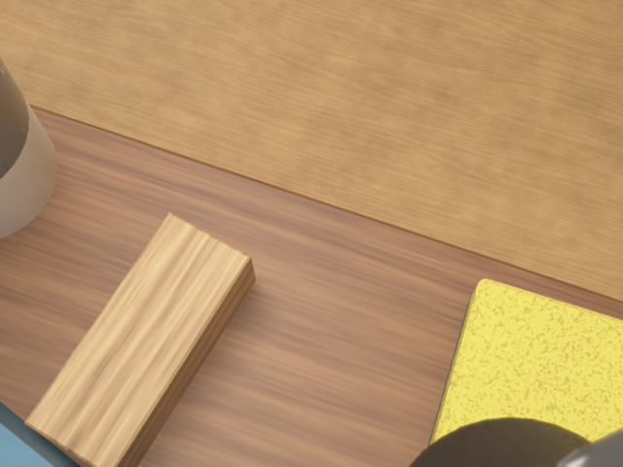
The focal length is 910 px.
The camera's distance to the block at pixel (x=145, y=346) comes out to 317 mm.
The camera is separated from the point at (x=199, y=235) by 332 mm.
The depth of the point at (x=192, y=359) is 325 mm.
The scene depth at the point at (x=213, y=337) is 338 mm.
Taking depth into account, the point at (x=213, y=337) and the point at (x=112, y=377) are 42 mm apart.
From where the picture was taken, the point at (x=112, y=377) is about 313 mm away.
